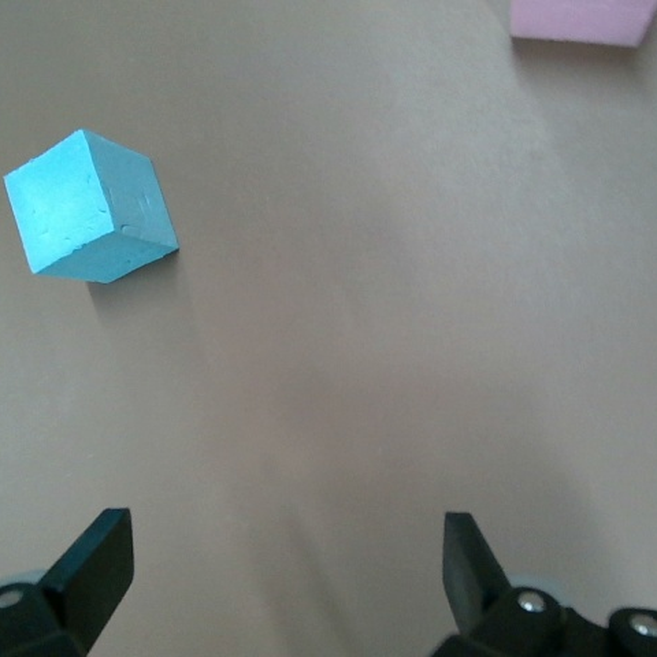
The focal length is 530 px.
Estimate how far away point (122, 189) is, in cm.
29.6
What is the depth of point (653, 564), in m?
0.246
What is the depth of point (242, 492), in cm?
31.4
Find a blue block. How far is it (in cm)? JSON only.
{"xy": [88, 205], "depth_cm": 27.9}
